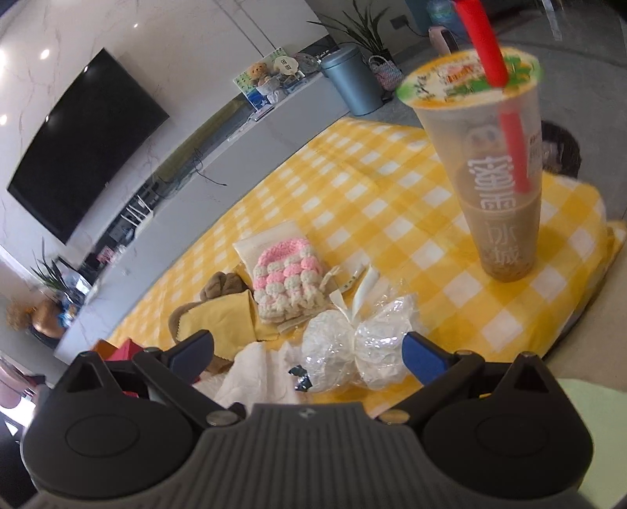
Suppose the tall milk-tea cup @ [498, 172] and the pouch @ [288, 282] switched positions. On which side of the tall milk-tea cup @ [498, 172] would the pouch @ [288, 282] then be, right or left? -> right
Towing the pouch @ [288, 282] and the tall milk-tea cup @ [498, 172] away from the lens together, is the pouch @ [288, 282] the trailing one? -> no
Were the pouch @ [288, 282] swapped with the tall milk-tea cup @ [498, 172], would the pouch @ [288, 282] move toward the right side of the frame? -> yes
